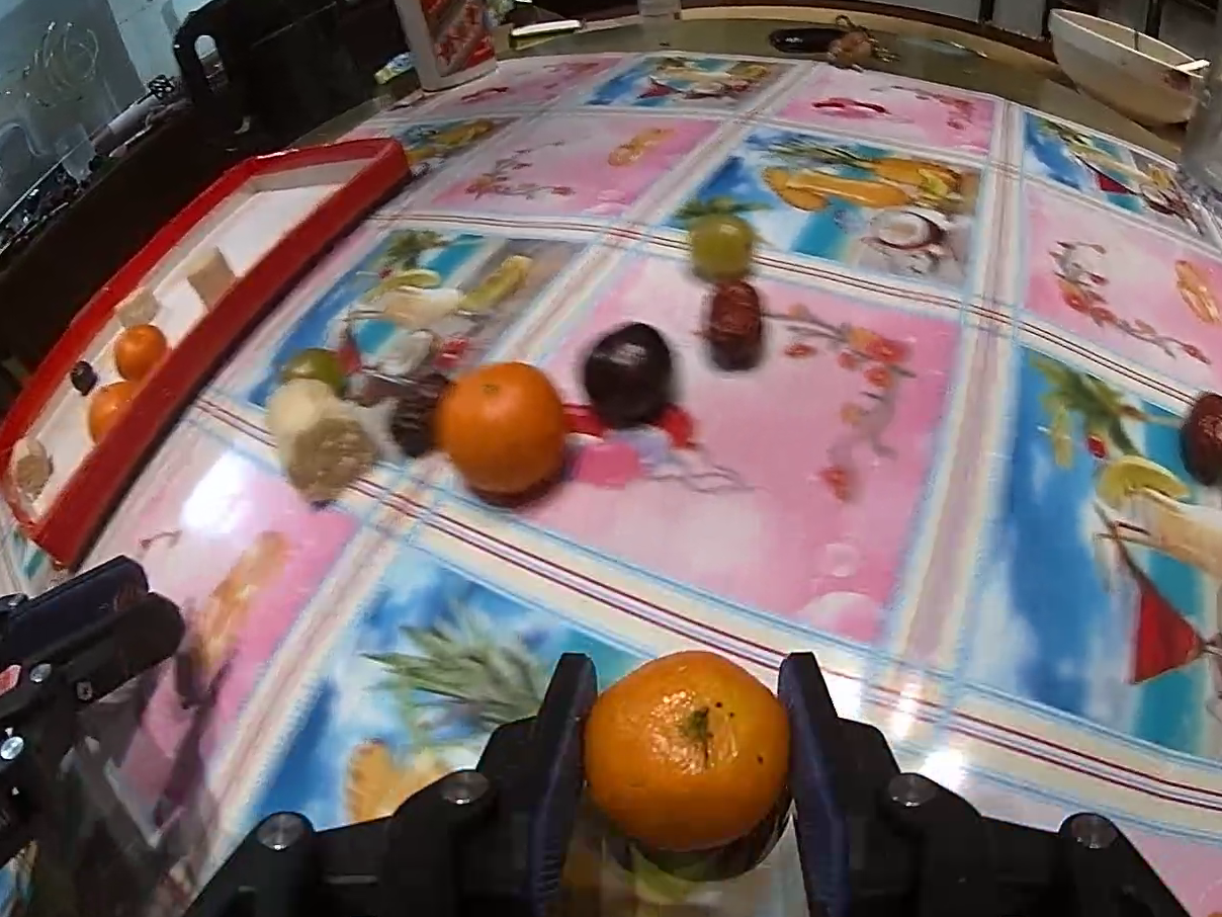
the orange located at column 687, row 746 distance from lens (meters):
0.089
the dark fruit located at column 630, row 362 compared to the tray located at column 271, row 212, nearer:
dark fruit
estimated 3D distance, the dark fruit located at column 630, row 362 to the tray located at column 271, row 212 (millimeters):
359
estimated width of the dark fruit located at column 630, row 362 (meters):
0.026
